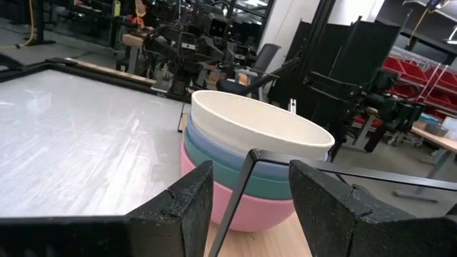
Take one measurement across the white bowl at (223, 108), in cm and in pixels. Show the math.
Real size ≈ 13.5 cm
Edges: (191, 108), (327, 152)
Apparent size = √((327 − 191)² + (152 − 108)²) = 143 px
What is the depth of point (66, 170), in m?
0.311
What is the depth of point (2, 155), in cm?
30.1
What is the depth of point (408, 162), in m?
3.707
